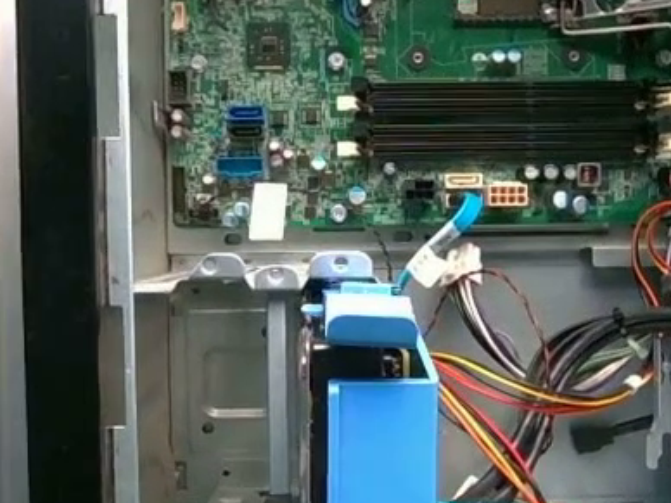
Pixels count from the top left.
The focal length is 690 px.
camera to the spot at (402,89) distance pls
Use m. 0.323 meters
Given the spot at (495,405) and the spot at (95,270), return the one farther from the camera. The spot at (495,405)
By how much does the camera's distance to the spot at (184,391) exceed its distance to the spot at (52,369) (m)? 0.170 meters
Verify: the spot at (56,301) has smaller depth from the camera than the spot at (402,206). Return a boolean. True
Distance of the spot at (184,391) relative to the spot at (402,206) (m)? 0.142 meters
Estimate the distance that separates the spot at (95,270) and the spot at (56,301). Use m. 0.013 meters
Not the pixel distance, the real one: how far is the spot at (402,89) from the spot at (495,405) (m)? 0.154 meters
